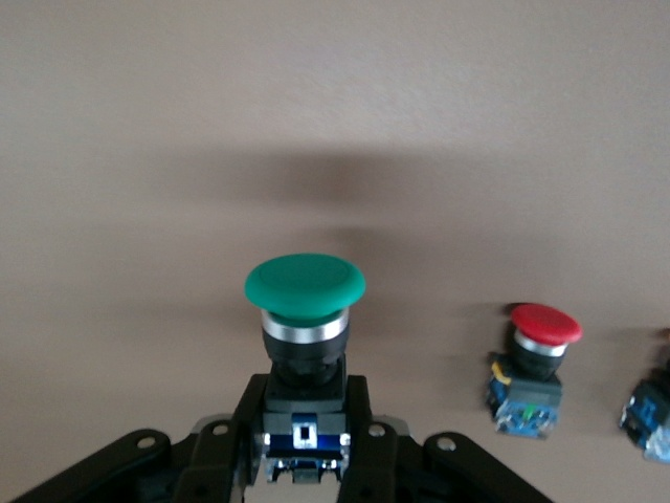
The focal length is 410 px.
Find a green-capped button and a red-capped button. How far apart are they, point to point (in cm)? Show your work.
Green-capped button: pixel (300, 285), depth ≈ 13.7 cm
Red-capped button: pixel (545, 325), depth ≈ 23.5 cm
Difference across the image ≈ 13.8 cm
Depth difference = 23.5 − 13.7 = 9.8 cm
Total distance = √(difference across the image² + depth difference²) = √(13.8² + 9.8²) = 16.9 cm
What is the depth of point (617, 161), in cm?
23.0
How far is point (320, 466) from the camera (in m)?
0.149
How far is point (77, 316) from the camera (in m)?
0.274
